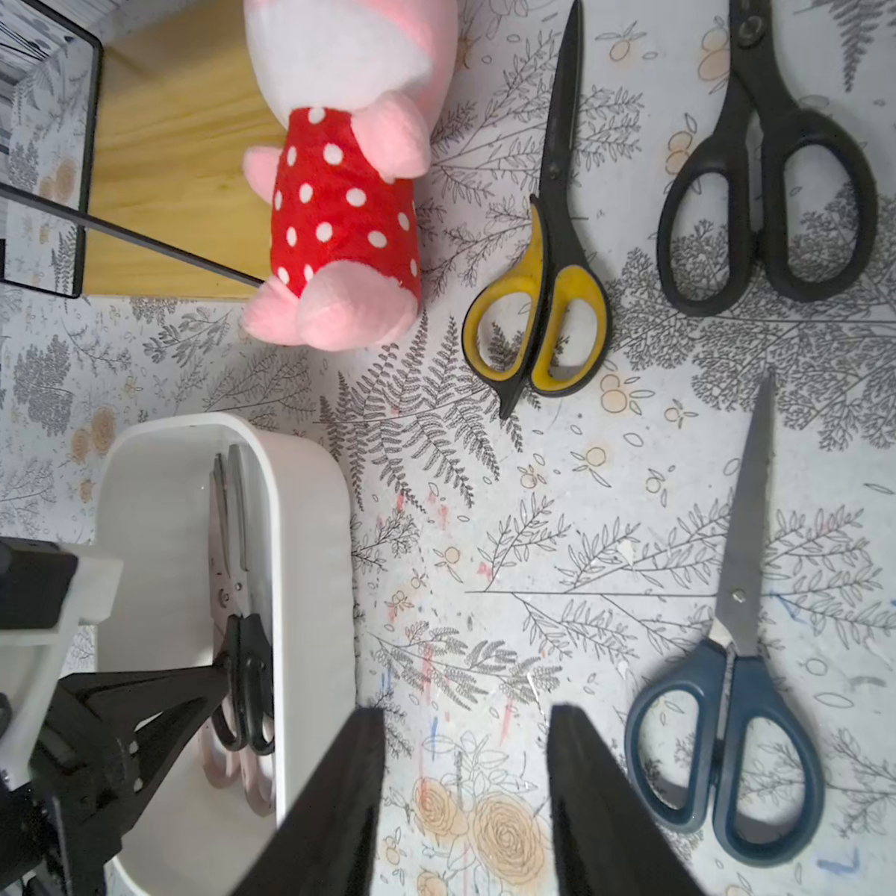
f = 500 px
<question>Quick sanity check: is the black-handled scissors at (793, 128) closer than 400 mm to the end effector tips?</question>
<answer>Yes.</answer>
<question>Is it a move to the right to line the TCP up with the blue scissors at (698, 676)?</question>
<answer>Yes.</answer>
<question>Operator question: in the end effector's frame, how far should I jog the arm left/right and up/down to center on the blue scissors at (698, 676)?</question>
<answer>9.0 cm to the right; 7.4 cm down.</answer>
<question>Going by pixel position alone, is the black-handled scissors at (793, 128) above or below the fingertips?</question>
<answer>Above.</answer>
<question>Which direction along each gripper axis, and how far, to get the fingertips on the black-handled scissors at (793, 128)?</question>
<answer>11.9 cm to the right; 10.4 cm up; 15.2 cm forward.</answer>
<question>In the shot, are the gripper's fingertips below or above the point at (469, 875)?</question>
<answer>Above.</answer>
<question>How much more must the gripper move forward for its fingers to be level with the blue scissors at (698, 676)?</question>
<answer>7.6 cm.</answer>
